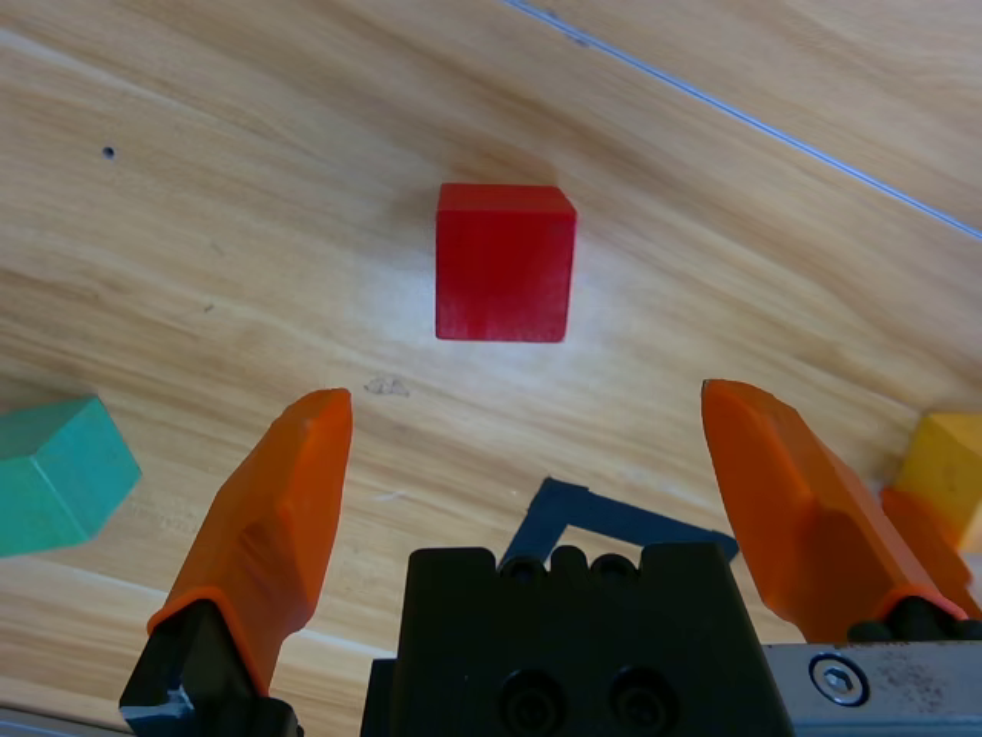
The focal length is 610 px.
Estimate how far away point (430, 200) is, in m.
0.205
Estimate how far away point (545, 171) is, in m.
0.201
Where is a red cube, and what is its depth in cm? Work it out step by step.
Location: (505, 261)
Edges: (436, 261), (573, 265)
Span in pixels = √((573 - 436)² + (265 - 261)²) = 137 px
Actual span ≈ 3.9 cm
Distance from the camera = focal length · actual span / span in pixels = 610 · 3.9 / 137 = 17.4 cm
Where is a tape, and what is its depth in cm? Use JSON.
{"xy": [562, 515], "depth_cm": 26.8}
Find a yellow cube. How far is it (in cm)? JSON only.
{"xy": [949, 472], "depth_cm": 23.4}
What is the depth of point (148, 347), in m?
0.227
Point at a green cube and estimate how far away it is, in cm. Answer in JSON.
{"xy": [56, 469], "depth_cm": 20.9}
